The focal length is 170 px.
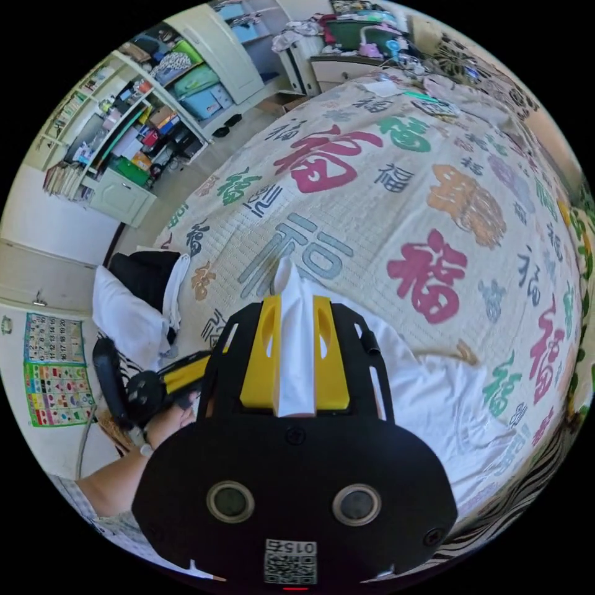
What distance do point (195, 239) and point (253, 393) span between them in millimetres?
436

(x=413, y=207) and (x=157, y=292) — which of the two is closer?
(x=413, y=207)

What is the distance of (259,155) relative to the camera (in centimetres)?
38.6

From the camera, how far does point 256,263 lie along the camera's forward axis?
0.319 metres

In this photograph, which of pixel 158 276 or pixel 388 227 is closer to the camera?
pixel 388 227

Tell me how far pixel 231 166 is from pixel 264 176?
0.645 ft

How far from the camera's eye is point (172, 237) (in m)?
0.417

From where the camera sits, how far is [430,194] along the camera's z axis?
243 millimetres

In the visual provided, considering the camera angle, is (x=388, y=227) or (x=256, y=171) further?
(x=256, y=171)

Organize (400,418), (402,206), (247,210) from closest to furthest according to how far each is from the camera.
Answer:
(400,418), (402,206), (247,210)

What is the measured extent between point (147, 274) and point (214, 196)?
0.281 metres

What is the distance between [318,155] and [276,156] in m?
0.122

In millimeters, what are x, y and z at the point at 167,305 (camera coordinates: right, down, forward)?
(-301, 9, 331)

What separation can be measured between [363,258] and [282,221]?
0.549 feet

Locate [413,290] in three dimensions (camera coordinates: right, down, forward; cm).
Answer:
(18.3, -1.8, 23.9)

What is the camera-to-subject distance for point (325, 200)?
11.78 inches

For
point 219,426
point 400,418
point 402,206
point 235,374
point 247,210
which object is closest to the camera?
point 219,426

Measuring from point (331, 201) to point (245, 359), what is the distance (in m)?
0.323

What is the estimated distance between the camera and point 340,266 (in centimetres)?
27.7

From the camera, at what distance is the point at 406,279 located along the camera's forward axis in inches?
9.64

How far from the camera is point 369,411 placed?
54 millimetres

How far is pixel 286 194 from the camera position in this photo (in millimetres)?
316

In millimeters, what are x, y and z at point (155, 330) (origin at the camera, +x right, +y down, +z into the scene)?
(-307, 62, 294)
